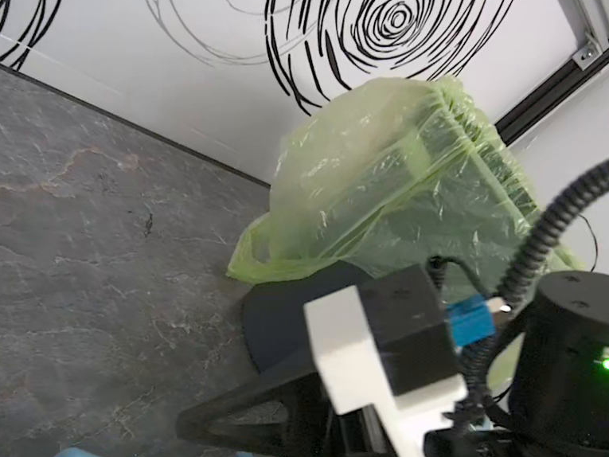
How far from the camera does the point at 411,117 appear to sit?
396mm

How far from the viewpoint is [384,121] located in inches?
15.91

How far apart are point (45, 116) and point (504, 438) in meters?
0.43

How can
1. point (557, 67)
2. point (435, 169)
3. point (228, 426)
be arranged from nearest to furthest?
point (228, 426) < point (435, 169) < point (557, 67)

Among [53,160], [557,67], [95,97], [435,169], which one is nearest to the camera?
[435,169]

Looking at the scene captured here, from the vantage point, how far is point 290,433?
26.9 centimetres

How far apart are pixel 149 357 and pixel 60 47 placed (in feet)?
0.98

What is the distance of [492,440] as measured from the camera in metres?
0.22

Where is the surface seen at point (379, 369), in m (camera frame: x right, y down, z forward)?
(0.023, 0.042, 0.162)

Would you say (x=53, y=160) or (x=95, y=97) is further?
(x=95, y=97)

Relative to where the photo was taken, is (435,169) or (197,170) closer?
(435,169)

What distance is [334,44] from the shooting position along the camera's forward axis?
64.4cm

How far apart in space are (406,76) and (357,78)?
0.242ft

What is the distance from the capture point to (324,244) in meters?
0.39

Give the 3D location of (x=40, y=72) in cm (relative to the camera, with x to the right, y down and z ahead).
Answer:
(-24.7, -13.2, 52.8)

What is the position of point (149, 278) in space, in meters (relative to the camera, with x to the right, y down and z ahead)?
(-0.128, 0.041, 0.439)

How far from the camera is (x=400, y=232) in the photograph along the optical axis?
36.8 cm

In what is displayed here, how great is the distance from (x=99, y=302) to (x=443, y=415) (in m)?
0.29

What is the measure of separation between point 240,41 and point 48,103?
206mm

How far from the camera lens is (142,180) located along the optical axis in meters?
0.51

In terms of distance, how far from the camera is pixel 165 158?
57.0cm

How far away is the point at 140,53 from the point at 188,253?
0.20 meters
